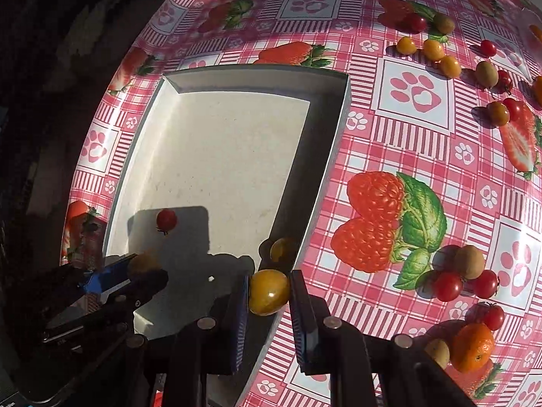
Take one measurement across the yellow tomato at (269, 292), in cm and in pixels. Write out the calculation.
True size ~ 2.3 cm
Opposite edges: (269, 268), (269, 315)
Size in the image = 315 - 268 = 47 px
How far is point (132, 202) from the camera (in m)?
0.245
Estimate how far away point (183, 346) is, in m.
0.062
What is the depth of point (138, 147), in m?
0.233
